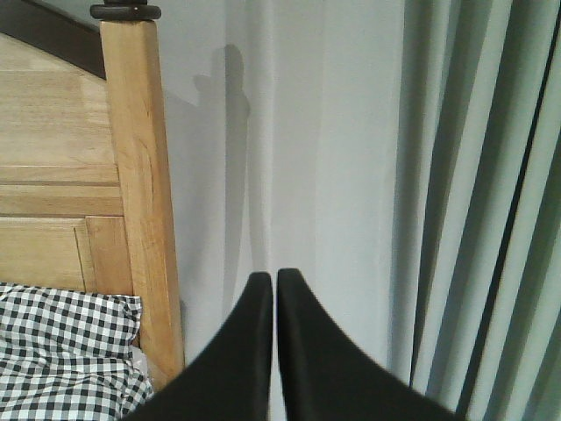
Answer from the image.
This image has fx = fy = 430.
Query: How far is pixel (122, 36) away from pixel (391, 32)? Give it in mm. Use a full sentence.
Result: The estimated distance from pixel (391, 32) to pixel (122, 36) is 407 millimetres.
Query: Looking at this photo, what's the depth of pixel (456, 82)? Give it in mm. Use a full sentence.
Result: The depth of pixel (456, 82) is 811 millimetres.
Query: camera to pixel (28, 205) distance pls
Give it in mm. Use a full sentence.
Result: In camera coordinates, pixel (28, 205) has a depth of 701 millimetres.
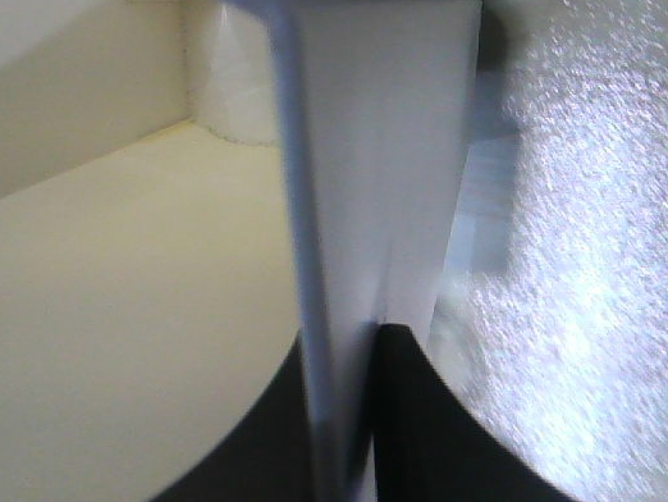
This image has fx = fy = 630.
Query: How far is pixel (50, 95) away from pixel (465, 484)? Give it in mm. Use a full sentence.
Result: The estimated distance from pixel (465, 484) to pixel (50, 95) is 421 millimetres.
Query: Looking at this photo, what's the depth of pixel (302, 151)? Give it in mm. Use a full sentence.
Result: The depth of pixel (302, 151) is 62 millimetres.
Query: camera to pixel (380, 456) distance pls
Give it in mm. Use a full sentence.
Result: In camera coordinates, pixel (380, 456) has a depth of 95 millimetres.
